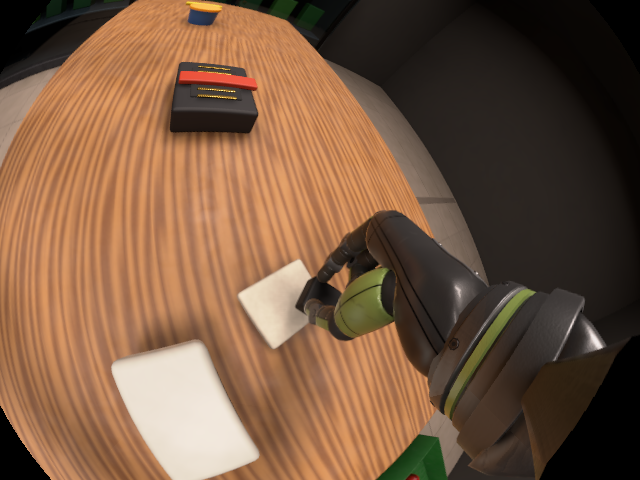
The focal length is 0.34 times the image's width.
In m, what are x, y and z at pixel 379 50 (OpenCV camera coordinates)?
(1.276, -4.063, 3.276)

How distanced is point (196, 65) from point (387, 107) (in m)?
4.550

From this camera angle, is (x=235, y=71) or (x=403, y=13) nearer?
(x=235, y=71)

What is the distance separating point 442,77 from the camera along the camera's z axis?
10.462 ft

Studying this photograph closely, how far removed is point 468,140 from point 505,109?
3.502 ft

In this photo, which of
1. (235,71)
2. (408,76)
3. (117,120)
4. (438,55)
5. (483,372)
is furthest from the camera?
(408,76)

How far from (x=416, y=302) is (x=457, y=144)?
4.714 meters

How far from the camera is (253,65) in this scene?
402 millimetres

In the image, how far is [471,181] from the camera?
337.8 cm

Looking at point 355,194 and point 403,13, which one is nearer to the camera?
point 355,194

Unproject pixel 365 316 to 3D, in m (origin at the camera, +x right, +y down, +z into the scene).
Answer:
(0.022, 0.037, 0.099)

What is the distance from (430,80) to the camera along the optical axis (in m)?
3.420

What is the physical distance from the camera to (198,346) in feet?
0.397

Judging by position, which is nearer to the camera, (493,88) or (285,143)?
(285,143)

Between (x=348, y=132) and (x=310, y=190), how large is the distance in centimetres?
25.2

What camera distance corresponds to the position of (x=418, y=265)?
0.083m

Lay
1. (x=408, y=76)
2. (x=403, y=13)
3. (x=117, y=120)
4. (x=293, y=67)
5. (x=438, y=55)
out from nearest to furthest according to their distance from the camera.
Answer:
(x=117, y=120)
(x=293, y=67)
(x=403, y=13)
(x=438, y=55)
(x=408, y=76)

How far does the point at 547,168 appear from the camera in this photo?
6.892 feet

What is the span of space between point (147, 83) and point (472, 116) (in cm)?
479.6

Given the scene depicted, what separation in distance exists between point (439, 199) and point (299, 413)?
11.718 feet

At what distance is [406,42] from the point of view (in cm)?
309.0

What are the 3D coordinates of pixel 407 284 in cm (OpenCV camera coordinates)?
(3.5, 1.8, 8.1)

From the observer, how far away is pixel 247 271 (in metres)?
0.229
